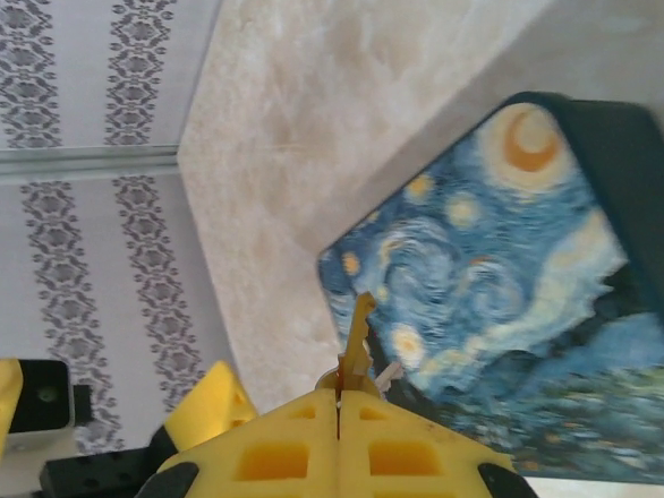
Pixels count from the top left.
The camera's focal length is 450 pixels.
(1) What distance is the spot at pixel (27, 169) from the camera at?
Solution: About 0.704 meters.
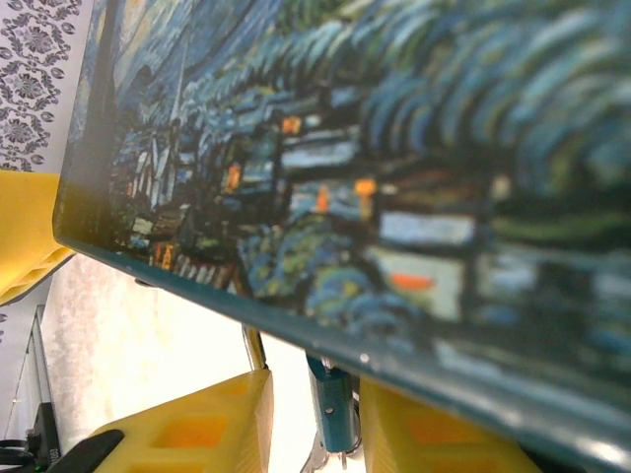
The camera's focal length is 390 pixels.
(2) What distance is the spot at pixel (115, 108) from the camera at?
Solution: About 0.098 meters.
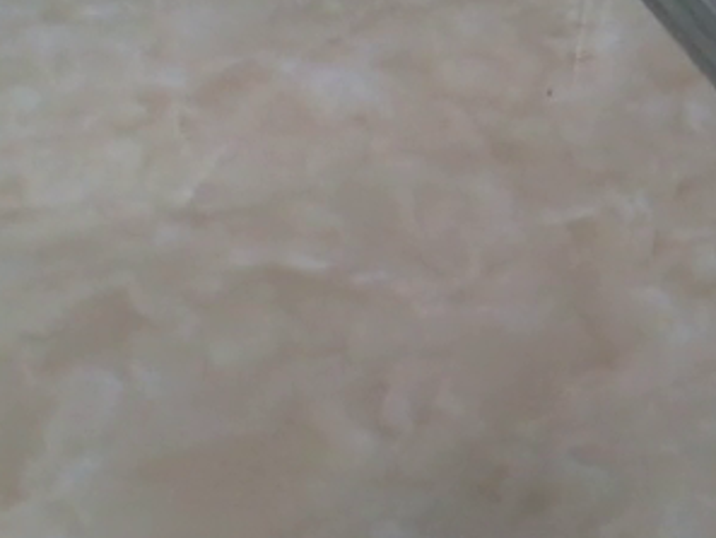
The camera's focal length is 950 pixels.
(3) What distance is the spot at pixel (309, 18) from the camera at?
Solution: About 0.415 meters.
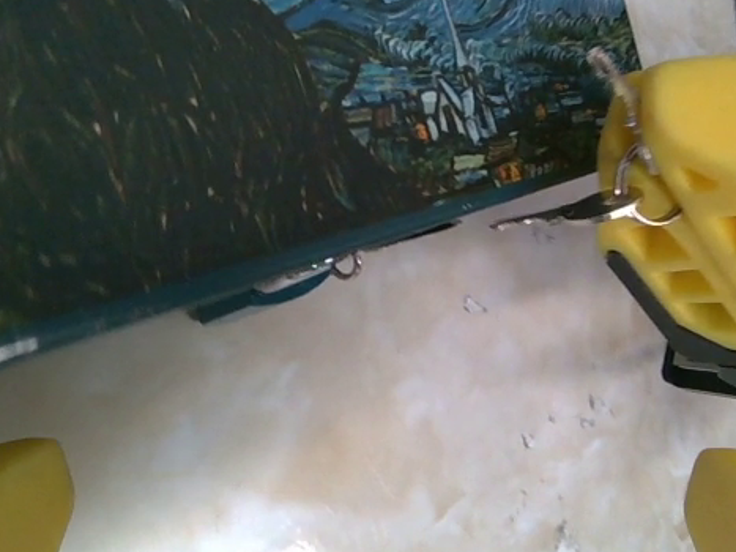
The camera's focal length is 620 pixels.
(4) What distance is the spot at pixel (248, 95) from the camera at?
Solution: About 0.082 meters.
